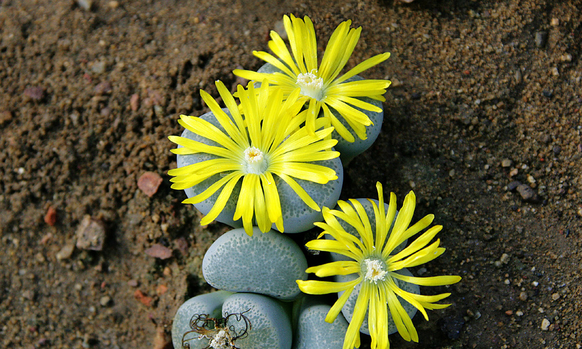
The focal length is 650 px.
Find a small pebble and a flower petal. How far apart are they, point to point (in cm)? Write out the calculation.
Small pebble: pixel (91, 234), depth ≈ 16.9 cm
Flower petal: pixel (335, 269), depth ≈ 12.5 cm
Gap in the image plane ≈ 6.0 cm
Depth gap = 16.9 − 12.5 = 4.4 cm
Distance = √(gap in the image plane² + depth gap²) = √(6.0² + 4.4²) = 7.4 cm
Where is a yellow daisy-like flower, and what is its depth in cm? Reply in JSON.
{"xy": [253, 154], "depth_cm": 13.5}
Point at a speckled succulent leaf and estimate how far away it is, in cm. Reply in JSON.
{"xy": [255, 264], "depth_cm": 13.5}
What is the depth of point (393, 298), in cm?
13.1
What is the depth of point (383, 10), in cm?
17.5
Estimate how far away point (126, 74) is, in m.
0.18
